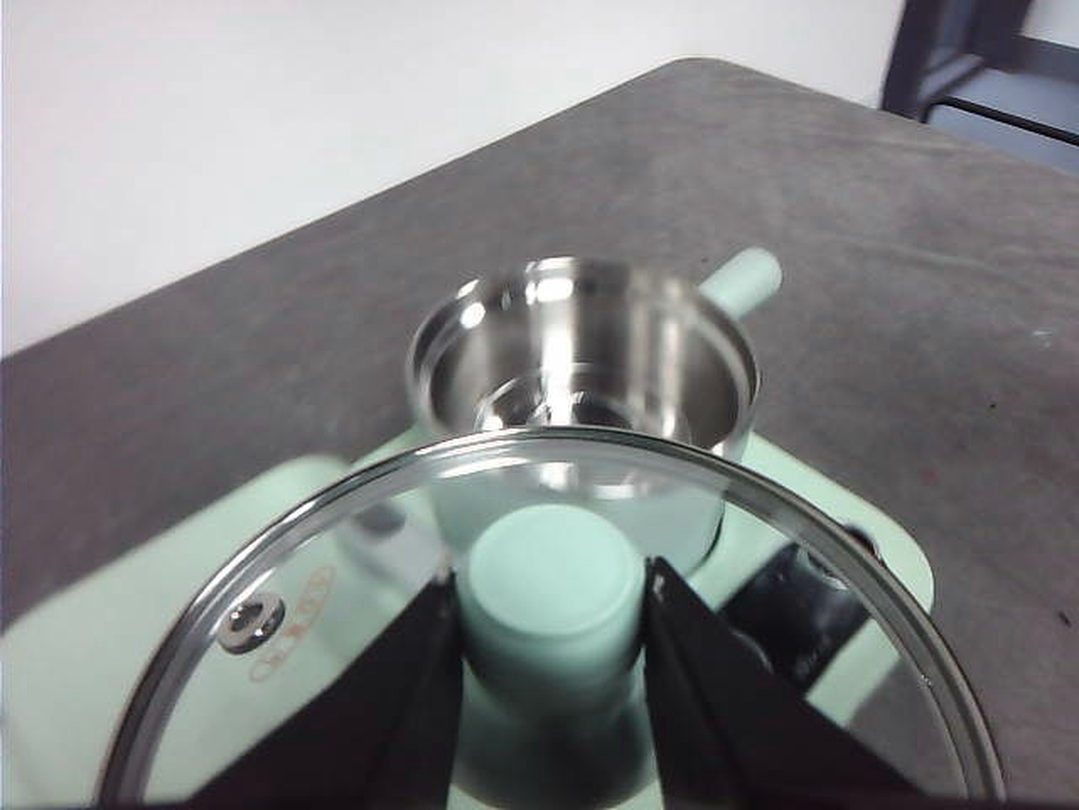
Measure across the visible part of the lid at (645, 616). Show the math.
True span ≈ 15.4 cm
Edge pixels: (181, 616), (926, 616)
Apparent span = 926 − 181 = 745 px
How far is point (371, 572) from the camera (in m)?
0.181
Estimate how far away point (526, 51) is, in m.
0.794
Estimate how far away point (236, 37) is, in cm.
57.5
